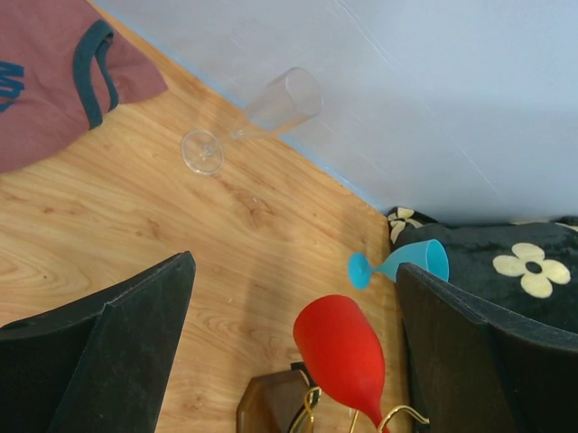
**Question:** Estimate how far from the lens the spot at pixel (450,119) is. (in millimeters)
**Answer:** 527 millimeters.

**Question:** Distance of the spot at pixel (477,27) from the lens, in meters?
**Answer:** 0.39 meters.

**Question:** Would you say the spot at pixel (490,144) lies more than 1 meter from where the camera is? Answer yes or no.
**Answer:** No.

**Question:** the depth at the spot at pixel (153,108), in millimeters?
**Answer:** 470 millimeters.

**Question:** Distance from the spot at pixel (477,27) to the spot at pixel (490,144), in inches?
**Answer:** 9 inches.

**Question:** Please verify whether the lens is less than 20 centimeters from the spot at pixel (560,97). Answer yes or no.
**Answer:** No.

